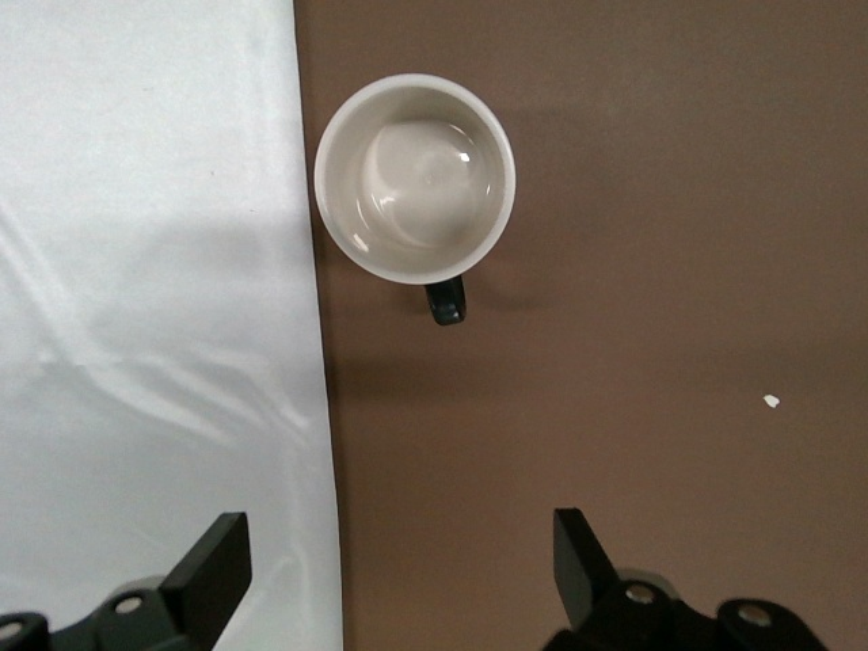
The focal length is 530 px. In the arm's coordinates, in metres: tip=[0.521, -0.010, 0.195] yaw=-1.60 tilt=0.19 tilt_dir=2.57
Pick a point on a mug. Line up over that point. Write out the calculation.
Mug: pixel (414, 168)
Where the gripper would land: (447, 334)
Error right in the image ≈ -0.019 m
Error up in the image ≈ 0.107 m
Image right, in the arm's axes = (cos(yaw), sin(yaw)) = (cos(-1.60), sin(-1.60)) = (-0.029, -1.000)
Image up, in the arm's axes = (-sin(yaw), cos(yaw)) = (1.000, -0.029)
Move = error right × image right + error up × image up = -0.019 × (-0.029, -1.000) + 0.107 × (1.000, -0.029) = (0.108, 0.016) m
Target = tip + move = (0.521, -0.010) + (0.108, 0.016) = (0.629, 0.006) m
Length of the move = √(0.108² + 0.016²) = 0.109 m
Lined up before moving (within 0.02 m)? 0.109 ≥ 0.02, so no
